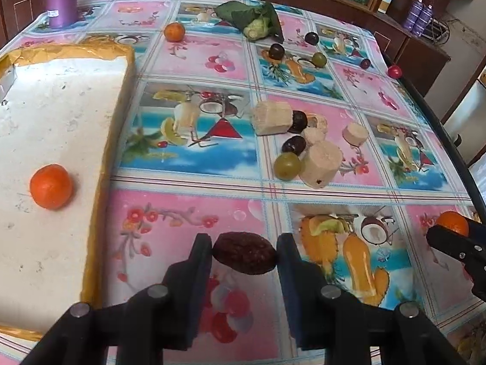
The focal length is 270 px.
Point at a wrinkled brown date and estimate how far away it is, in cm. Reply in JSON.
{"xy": [245, 252], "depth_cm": 11.3}
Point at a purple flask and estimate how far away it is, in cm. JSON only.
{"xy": [418, 6], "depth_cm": 98.8}
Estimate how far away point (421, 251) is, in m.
0.214
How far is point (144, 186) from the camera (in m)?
0.199
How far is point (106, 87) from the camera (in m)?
0.258
